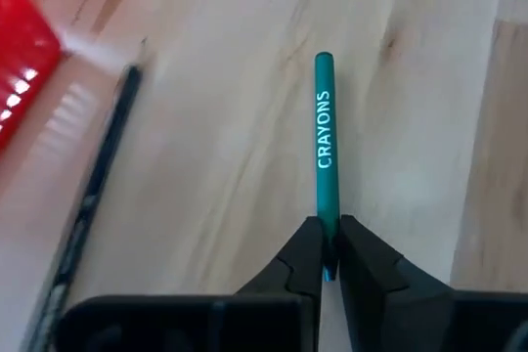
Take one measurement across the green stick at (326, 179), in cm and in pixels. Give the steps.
Real span ≈ 8.2 cm
Edges: (322, 53), (330, 280)
Span in pixels = sqrt((330 - 322)^2 + (280 - 53)^2) = 227 px
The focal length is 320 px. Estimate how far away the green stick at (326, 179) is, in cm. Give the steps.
Depth = focal length * real span / span in pixels = 320 * 8.2 / 227 = 11.6 cm
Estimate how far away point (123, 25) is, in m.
0.153
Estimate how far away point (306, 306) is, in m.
0.035
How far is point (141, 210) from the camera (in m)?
0.122
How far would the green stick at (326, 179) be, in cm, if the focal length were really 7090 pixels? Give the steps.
Depth = focal length * real span / span in pixels = 7090 * 8.2 / 227 = 256.1 cm
